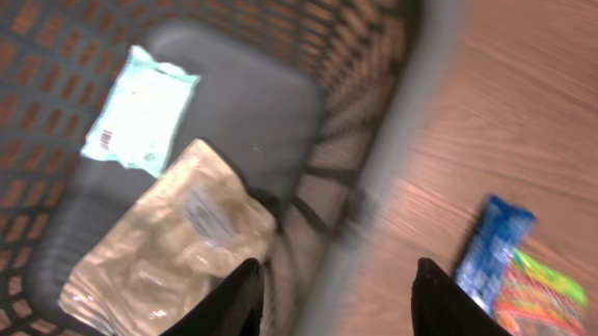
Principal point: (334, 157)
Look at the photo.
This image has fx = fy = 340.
1. Estimate the camera-relative 3D coordinates of the pale blue packet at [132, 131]. Units: meters. Axes: x right, y forward, z up.
(-0.214, 0.356, 0.028)
2. Assuming the axes x right, y forward, z up, what is the location of the crinkly tan pouch in meters relative to the camera?
(-0.144, 0.347, -0.073)
